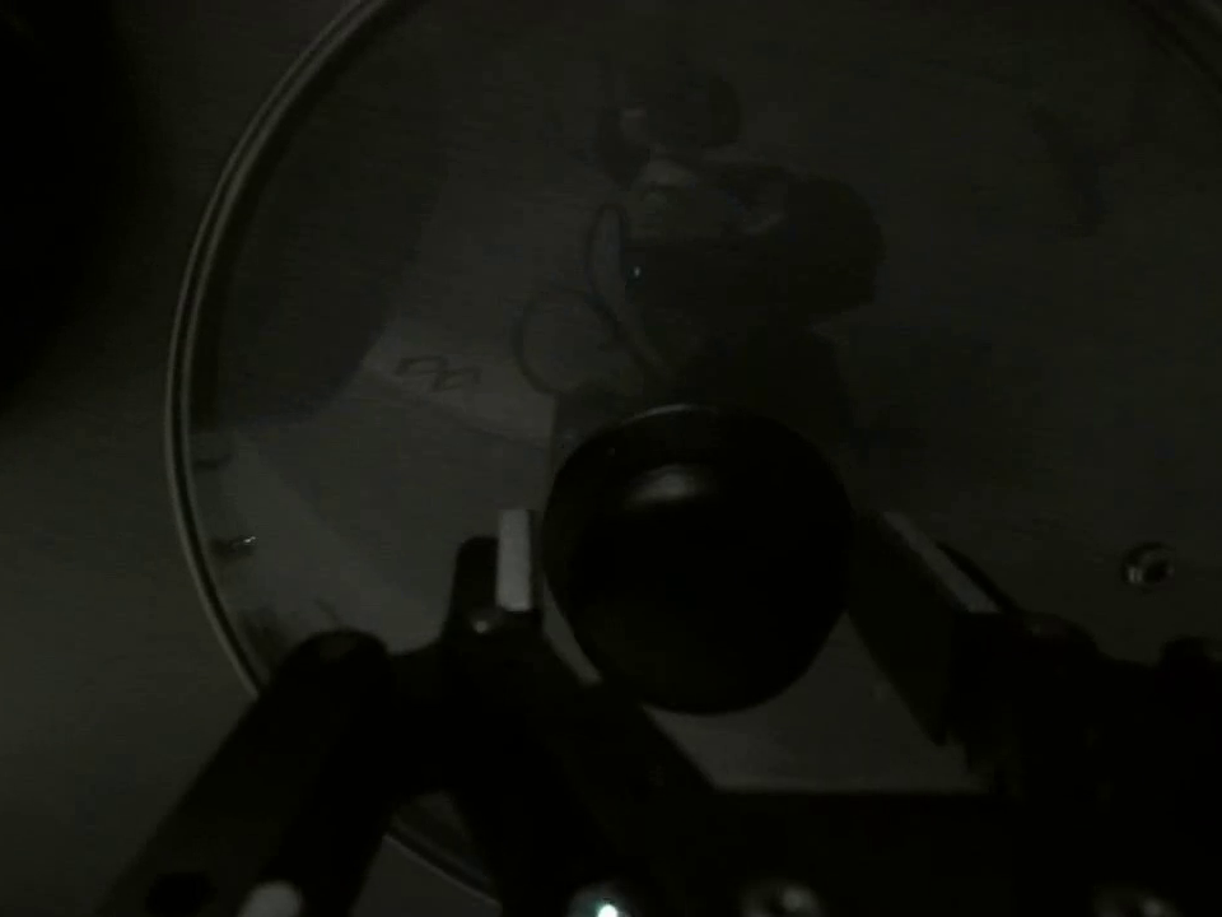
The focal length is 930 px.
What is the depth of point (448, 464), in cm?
22.4
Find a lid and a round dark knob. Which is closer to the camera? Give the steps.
Lid: at (993, 406), depth: about 19.5 cm
Round dark knob: at (695, 559), depth: about 15.8 cm
Compare the depths: 15.8 < 19.5
Answer: round dark knob
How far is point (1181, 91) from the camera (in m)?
0.169
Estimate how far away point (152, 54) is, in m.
0.203
